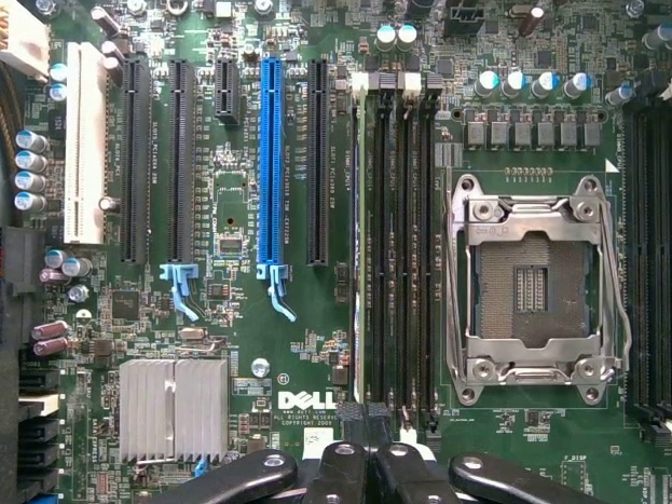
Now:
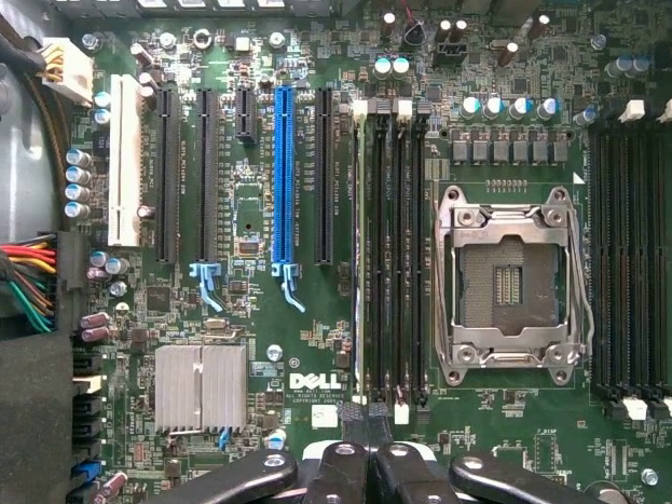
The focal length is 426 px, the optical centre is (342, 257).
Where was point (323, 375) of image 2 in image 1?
[316, 393]
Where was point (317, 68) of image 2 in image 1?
[310, 38]
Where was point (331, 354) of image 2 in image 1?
[326, 369]
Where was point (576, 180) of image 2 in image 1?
[609, 168]
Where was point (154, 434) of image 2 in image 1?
[121, 462]
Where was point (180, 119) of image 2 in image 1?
[151, 96]
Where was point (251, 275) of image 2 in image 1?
[234, 278]
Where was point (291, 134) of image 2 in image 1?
[280, 113]
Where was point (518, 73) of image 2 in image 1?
[542, 45]
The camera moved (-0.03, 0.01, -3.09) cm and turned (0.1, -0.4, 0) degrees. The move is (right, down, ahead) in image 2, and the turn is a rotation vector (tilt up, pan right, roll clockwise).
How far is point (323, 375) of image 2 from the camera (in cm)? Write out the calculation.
In image 1: (316, 393)
Lens distortion: small
With the camera's turn undone = (316, 393) rotated by (-0.1, 0.4, 0) degrees = (319, 394)
Parallax in y = 394 - 375 = 19 px
Pixels from centre = 394 - 257 = 137 px
Depth = (focal length · move down - pixels from centre · move ahead) / parallax = (426 · 0.01 - 137 · (-3.09)) / 19 = (4.26 - (-423.33)) / 19 = 427.59 / 19 = 22.5 cm
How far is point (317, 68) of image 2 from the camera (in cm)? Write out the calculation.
In image 1: (310, 38)
Lens distortion: small
With the camera's turn undone = (310, 38) rotated by (-0.1, 0.4, 0) degrees = (313, 39)
Parallax in y = 39 - 68 = -29 px
Pixels from centre = 39 - 257 = -218 px
Depth = (focal length · move down - pixels from centre · move ahead) / parallax = (426 · 0.01 - (-218) · (-3.09)) / (-29) = (4.26 - 673.62) / (-29) = -669.36 / (-29) = 23.1 cm
